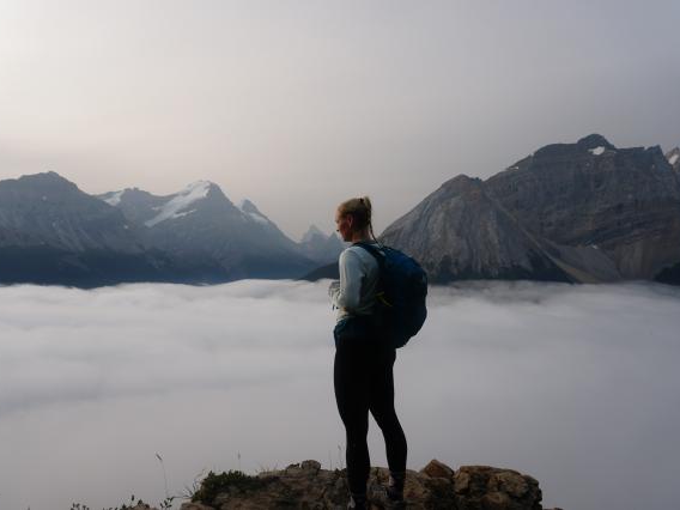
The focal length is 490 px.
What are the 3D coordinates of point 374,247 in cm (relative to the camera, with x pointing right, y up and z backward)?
(40, 9, -568)

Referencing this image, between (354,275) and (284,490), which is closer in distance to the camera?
(354,275)

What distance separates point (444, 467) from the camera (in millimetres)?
8407

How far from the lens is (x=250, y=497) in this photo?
286 inches

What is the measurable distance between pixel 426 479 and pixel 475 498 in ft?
2.57

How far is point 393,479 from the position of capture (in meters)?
6.01

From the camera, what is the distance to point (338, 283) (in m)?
5.94

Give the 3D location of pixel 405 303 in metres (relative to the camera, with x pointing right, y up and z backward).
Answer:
(0.74, -0.55, -5.55)

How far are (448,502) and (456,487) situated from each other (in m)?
0.54

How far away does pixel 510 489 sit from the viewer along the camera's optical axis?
7669 millimetres

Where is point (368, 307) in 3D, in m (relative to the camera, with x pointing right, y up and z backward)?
(0.32, -0.59, -5.49)

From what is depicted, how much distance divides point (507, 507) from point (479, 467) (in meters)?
1.13

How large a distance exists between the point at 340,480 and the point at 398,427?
7.89 feet

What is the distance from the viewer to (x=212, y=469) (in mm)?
7751

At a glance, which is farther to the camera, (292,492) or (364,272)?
(292,492)

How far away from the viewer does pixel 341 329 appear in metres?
5.58

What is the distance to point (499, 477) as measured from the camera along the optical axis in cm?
794

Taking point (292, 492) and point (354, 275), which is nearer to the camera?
point (354, 275)

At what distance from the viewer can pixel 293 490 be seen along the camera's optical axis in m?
7.50

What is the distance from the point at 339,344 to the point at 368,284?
791 millimetres

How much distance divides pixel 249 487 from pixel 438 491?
2897 millimetres
